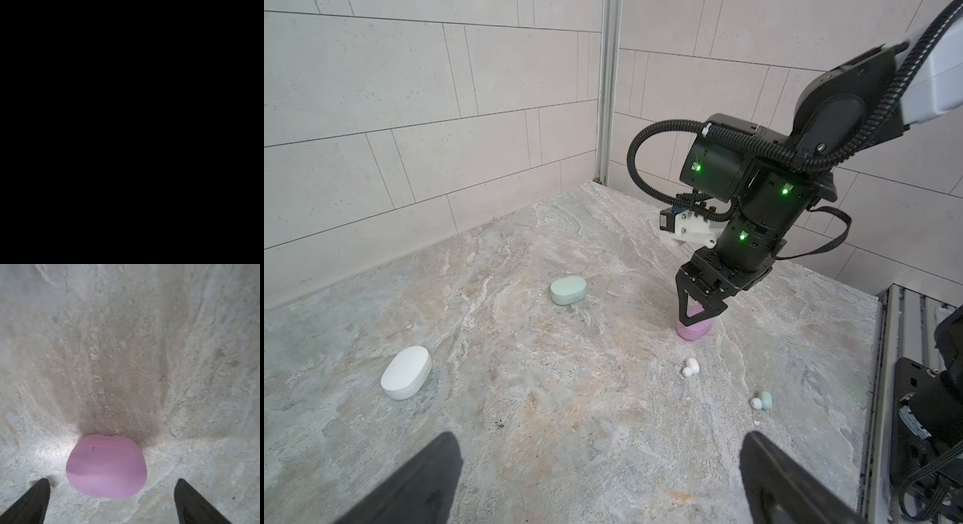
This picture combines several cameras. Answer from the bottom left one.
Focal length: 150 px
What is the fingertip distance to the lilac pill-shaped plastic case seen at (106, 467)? Around 12 millimeters to the lilac pill-shaped plastic case seen at (106, 467).
